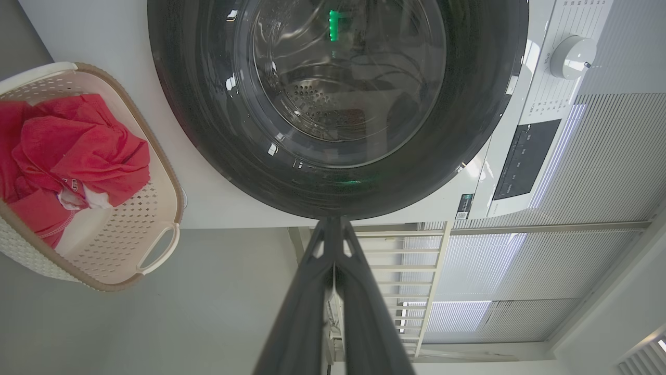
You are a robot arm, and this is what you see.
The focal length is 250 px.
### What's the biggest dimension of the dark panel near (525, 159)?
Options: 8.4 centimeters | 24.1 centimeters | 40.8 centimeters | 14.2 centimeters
14.2 centimeters

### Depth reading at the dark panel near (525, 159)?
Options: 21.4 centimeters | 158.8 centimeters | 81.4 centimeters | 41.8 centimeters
41.8 centimeters

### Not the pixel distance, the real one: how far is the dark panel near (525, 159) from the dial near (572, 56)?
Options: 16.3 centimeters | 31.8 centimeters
16.3 centimeters

